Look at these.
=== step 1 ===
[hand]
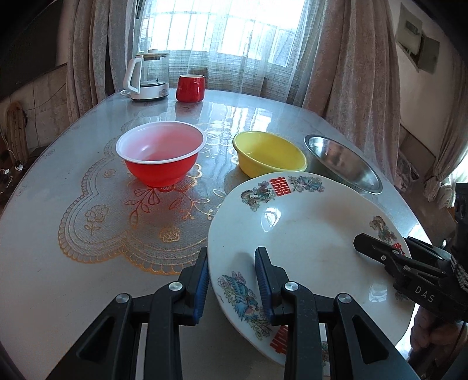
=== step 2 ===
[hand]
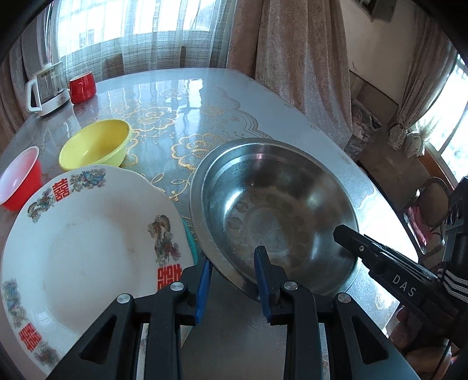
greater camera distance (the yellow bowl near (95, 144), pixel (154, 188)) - the yellow bowl near (95, 144)
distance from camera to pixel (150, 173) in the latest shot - 8.4 in
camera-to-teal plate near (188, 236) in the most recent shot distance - 5.1 in
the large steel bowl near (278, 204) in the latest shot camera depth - 7.9 in
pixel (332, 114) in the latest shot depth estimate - 39.6 in
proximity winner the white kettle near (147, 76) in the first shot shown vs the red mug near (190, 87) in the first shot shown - the red mug
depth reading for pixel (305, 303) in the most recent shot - 2.5 in
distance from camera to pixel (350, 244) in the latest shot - 5.3 in
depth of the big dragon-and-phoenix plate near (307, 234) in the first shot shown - 6.7 in
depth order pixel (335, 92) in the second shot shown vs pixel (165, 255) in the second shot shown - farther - pixel (335, 92) in the second shot shown
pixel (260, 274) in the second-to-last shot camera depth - 3.6 in
